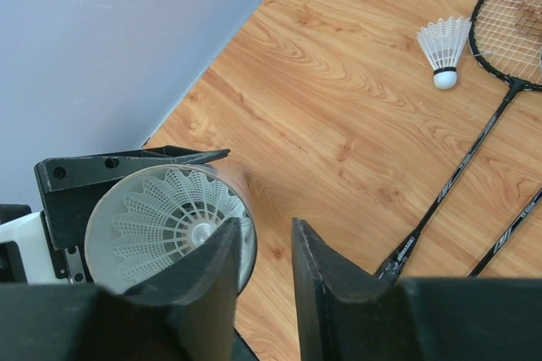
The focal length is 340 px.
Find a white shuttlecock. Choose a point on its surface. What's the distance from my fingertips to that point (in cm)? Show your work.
Where the fingertips would meet: at (253, 228), depth ≈ 14.9 cm
White shuttlecock: at (443, 35), depth ≈ 41.2 cm
Ahead = object depth - fingertip depth = 41.2 - 14.9 = 26.3 cm
Right of the fingertips ≈ 22.3 cm
Down from the fingertips ≈ -20.4 cm
Distance = √(ahead² + right² + down²) = √(26.3² + 22.3² + (-20.4)²) = 40.1 cm
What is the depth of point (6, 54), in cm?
46.7
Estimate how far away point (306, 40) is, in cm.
55.7
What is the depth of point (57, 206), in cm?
22.7
